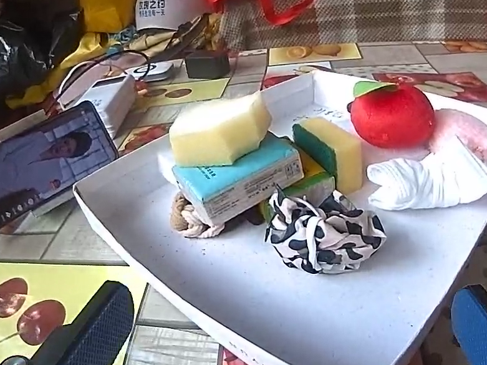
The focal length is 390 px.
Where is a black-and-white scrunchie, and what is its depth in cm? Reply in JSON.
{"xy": [326, 234], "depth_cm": 20.2}
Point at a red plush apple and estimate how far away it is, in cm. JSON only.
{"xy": [395, 115], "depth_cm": 28.2}
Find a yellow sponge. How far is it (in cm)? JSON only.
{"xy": [218, 128], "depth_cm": 22.5}
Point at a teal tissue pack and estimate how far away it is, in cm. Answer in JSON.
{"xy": [239, 175], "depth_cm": 23.1}
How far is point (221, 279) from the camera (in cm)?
22.6
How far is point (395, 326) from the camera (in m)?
0.188
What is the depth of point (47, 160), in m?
0.305
